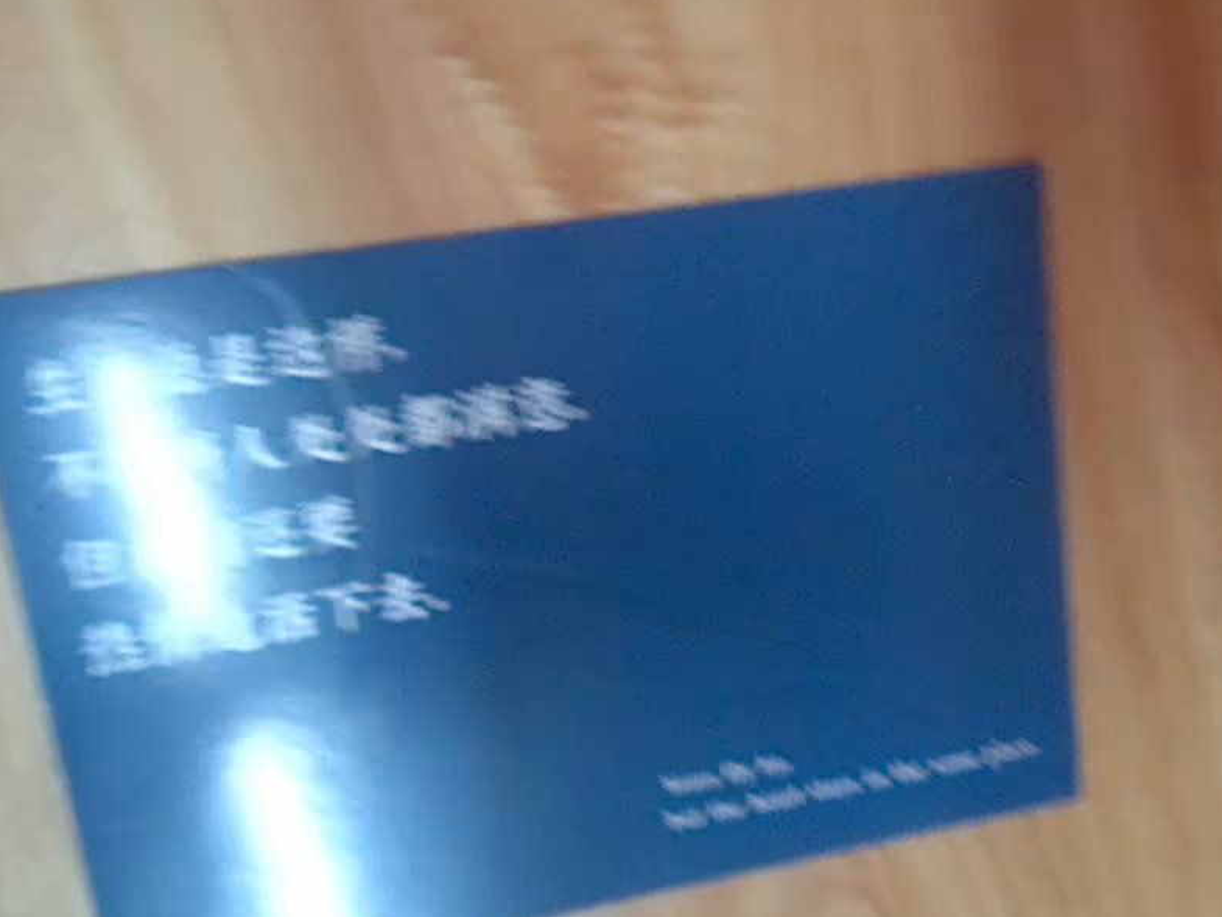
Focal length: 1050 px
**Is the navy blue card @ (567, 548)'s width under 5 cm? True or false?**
false

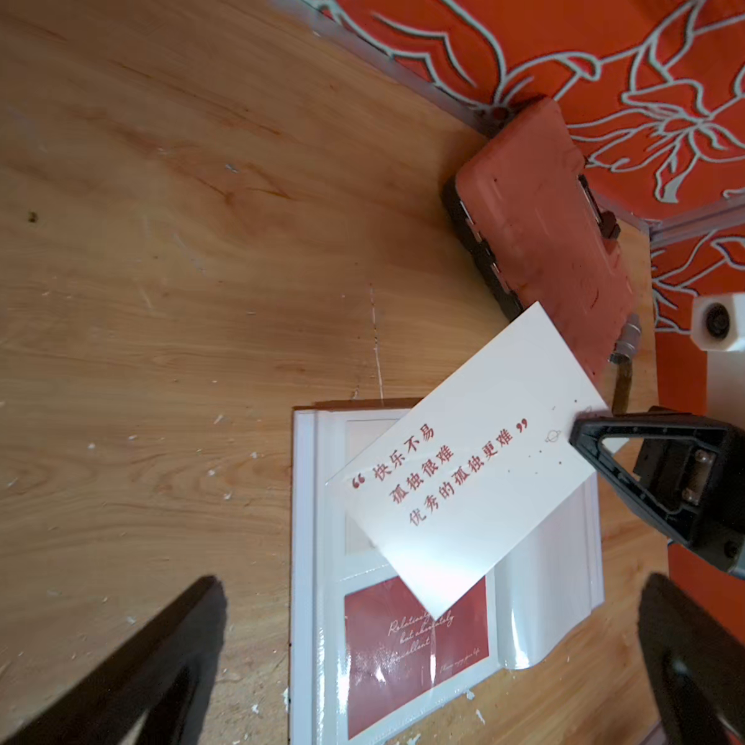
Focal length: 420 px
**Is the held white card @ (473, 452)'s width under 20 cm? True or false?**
true

